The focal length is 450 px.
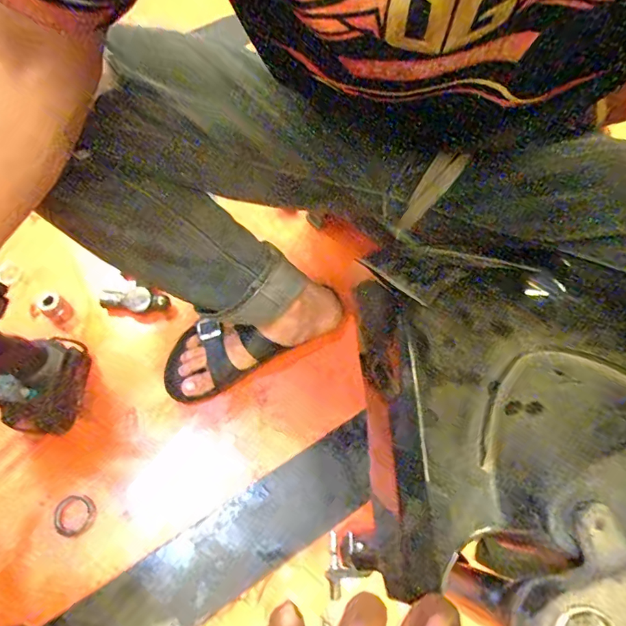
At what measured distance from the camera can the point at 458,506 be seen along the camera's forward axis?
23.1cm

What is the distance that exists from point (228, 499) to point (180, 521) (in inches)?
2.53

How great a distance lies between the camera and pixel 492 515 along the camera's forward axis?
0.728 ft

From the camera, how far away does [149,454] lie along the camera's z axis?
0.617 metres

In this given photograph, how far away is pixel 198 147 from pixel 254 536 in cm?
47.6

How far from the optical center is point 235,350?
2.041ft

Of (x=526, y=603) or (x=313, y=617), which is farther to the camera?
(x=313, y=617)

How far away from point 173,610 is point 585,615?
53.8 centimetres

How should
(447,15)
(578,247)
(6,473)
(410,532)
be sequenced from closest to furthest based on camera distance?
(447,15) → (410,532) → (578,247) → (6,473)

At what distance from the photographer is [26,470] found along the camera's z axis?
0.615 meters

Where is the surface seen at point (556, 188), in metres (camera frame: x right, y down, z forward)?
(0.199, -0.102, 0.370)

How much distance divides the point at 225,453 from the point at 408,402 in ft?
1.379

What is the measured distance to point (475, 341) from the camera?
0.277m

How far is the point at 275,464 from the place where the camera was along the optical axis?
624 millimetres

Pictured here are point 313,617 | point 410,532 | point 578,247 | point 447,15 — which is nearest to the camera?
point 447,15

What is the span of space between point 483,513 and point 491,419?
0.158 feet

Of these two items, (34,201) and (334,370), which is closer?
(34,201)

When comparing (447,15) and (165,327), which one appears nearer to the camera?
(447,15)

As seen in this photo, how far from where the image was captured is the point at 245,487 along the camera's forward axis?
2.003ft

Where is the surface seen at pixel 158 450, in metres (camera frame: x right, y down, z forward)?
(-0.212, 0.188, 0.620)

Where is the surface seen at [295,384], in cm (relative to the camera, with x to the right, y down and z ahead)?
(-2.5, 10.4, 66.0)

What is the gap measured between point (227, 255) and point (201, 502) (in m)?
0.327

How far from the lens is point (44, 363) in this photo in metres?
0.565
